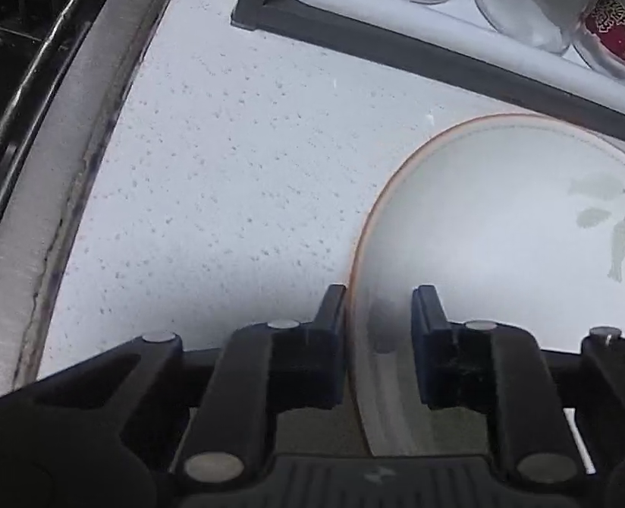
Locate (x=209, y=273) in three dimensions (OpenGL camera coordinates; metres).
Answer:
(-0.032, -0.007, -0.175)

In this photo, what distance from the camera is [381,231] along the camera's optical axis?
166 millimetres

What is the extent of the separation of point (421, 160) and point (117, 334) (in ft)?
0.352

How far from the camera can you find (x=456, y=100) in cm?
23.9

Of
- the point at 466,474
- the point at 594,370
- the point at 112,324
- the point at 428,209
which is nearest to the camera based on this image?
the point at 466,474

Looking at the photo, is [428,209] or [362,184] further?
[362,184]

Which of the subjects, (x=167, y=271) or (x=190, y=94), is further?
(x=190, y=94)

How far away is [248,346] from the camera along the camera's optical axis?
10.0 centimetres

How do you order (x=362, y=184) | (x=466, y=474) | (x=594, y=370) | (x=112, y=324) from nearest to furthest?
(x=466, y=474), (x=594, y=370), (x=112, y=324), (x=362, y=184)

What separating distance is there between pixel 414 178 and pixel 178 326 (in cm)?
8.6

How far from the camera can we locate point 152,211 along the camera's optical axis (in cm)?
17.7

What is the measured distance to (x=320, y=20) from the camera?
216mm

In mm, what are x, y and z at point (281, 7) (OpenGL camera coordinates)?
(-14, 96, -210)

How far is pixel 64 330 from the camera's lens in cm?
15.4

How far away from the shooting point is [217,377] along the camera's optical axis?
8.9 centimetres

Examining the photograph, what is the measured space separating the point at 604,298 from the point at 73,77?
0.719ft

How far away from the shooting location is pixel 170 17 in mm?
208

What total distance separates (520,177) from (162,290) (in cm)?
13.1

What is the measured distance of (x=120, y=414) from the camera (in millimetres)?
75

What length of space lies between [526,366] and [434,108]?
0.167 meters

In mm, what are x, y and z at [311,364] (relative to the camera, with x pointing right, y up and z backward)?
(-1, -21, -108)

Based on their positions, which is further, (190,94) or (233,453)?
(190,94)

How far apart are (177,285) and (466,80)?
159 mm
